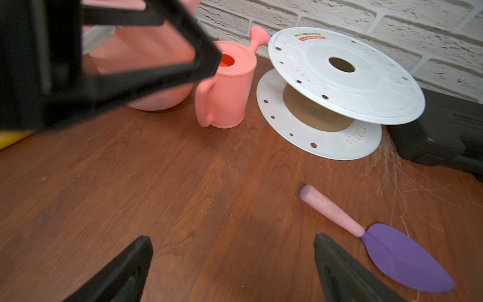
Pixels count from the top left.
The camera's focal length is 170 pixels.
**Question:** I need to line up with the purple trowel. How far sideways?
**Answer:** Taken left-right from the claw, the purple trowel is located 237 mm to the right.

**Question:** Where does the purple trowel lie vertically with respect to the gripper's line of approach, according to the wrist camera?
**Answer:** The TCP, moving up or down in the tool frame to center on the purple trowel, needs to go 152 mm down.

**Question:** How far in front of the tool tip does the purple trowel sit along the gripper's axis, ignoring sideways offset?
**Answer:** To be level with the purple trowel, the gripper must still advance 94 mm.

